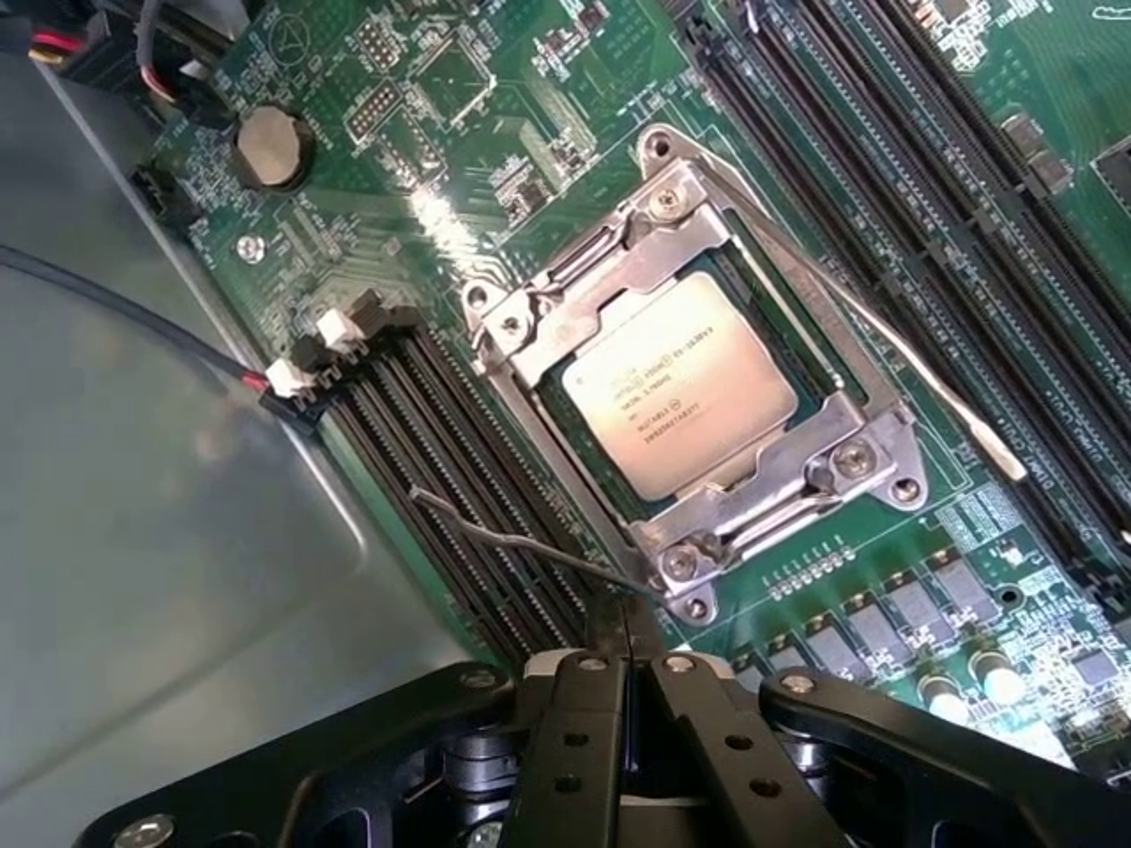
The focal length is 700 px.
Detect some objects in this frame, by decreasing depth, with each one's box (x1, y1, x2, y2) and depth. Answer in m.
1. black memory slot: [330, 396, 532, 668]; 0.188 m
2. black memory slot: [359, 362, 564, 652]; 0.185 m
3. black memory slot: [382, 352, 581, 645]; 0.179 m
4. black cable: [0, 246, 267, 390]; 0.175 m
5. white cable connector: [265, 359, 315, 398]; 0.175 m
6. green motherboard: [154, 0, 1131, 765]; 0.171 m
7. white cable connector: [316, 309, 364, 353]; 0.167 m
8. silver CPU processor: [461, 125, 928, 625]; 0.159 m
9. metal CPU socket bracket: [461, 125, 928, 625]; 0.151 m
10. black memory slot: [684, 19, 1087, 564]; 0.146 m
11. black memory slot: [748, 28, 1131, 549]; 0.142 m
12. black memory slot: [854, 0, 1131, 371]; 0.136 m

